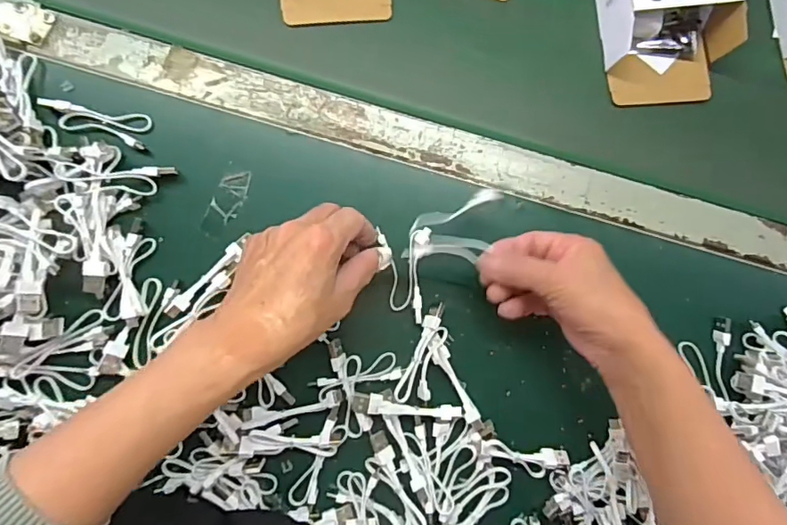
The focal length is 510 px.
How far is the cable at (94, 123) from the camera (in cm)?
39.7
